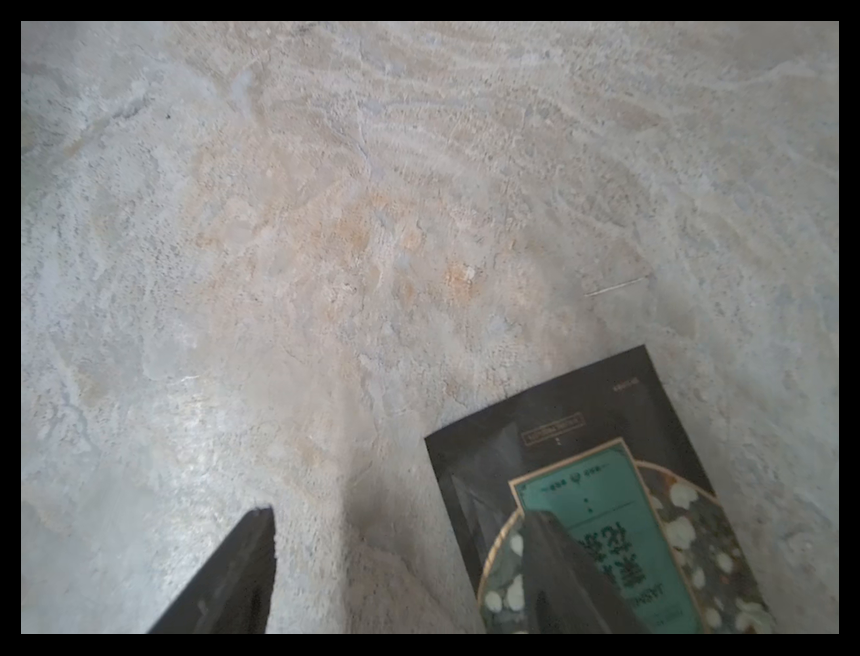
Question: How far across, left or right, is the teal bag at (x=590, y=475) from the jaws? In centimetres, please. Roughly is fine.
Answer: For the teal bag at (x=590, y=475): 6 centimeters right.

